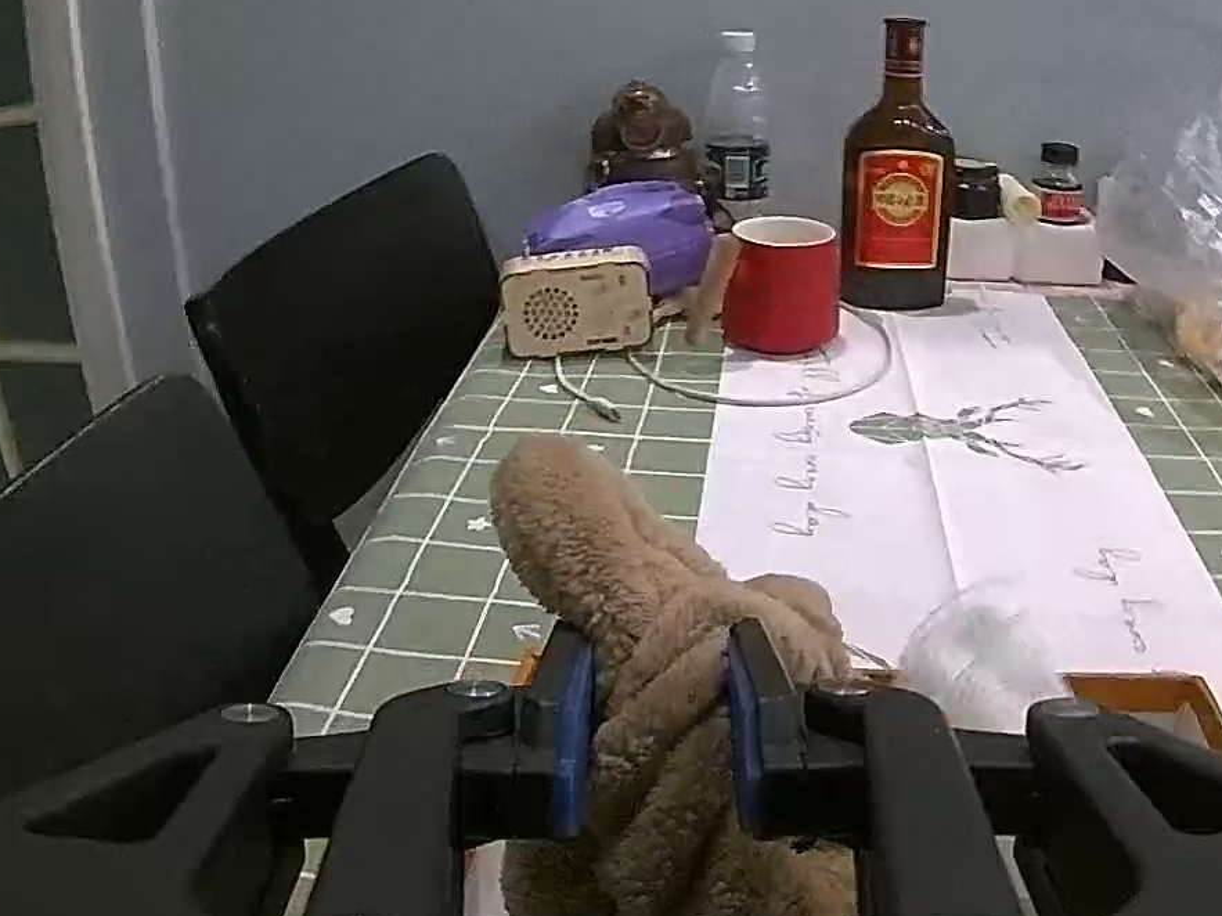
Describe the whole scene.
A gripper with blue pads holds a fuzzy brown item over a table with a green and white grid covering. Toward the back are a red mug, a beige device with a cable, a purple object, bottles and small jars, in front of a grey-blue wall. Two black chairs stand along the left side of the table.
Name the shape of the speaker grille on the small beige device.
Round, made of small holes
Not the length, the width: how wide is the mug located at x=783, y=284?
roughly 8.3 centimetres
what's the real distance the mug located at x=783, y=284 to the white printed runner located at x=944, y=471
roughly 20.5 centimetres
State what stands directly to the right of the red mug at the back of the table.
A dark glass bottle with a red and gold label stands next to the mug.
